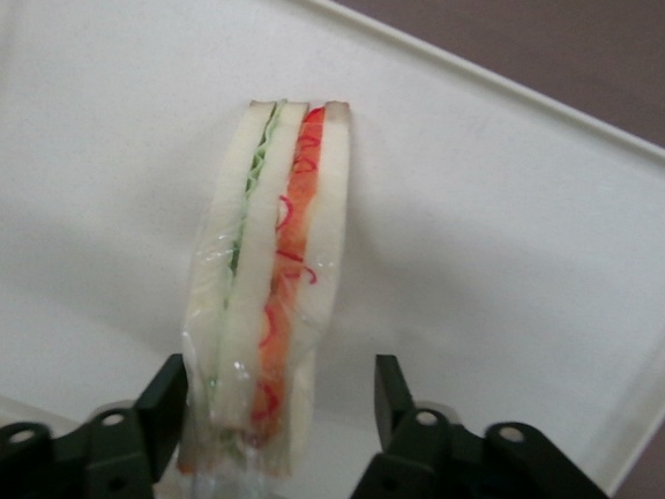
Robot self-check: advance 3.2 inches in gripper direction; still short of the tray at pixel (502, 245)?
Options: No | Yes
No

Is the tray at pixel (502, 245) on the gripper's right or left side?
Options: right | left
right

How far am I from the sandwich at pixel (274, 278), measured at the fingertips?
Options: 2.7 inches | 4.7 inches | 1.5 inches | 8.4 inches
1.5 inches

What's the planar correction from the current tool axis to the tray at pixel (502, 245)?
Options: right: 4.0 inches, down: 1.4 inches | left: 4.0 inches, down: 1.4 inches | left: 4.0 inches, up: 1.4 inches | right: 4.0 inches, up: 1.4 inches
right: 4.0 inches, up: 1.4 inches

